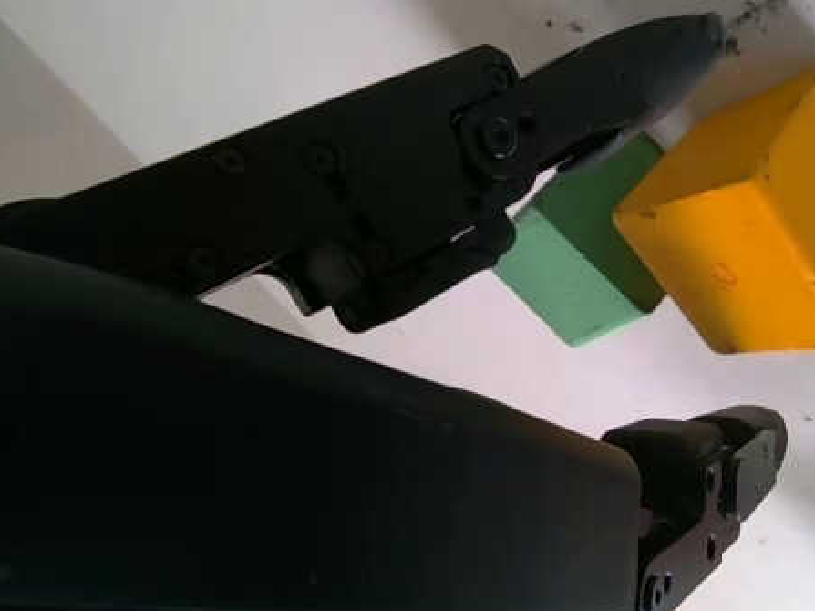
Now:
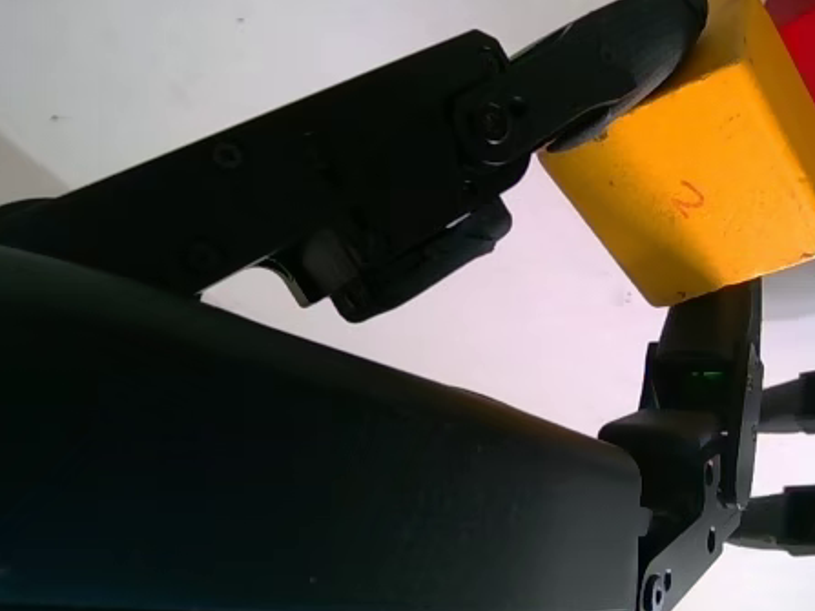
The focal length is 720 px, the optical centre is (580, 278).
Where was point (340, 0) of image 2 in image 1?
hidden
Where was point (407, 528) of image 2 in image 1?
on the gripper
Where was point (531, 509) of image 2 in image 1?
on the gripper
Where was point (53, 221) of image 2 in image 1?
on the gripper
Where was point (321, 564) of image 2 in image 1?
on the gripper
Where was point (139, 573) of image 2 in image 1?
on the gripper
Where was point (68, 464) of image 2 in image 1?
on the gripper
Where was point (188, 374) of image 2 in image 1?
on the gripper
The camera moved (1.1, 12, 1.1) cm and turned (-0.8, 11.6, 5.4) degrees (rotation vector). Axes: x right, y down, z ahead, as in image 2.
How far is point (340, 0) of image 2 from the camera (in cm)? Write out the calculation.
Match in image 1: hidden, so can't triangulate
Depth by eye ≈ 31.3 cm
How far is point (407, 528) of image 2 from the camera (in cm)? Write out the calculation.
Match in image 1: it moves with the camera, so can't triangulate
Depth by eye ≈ 6.5 cm
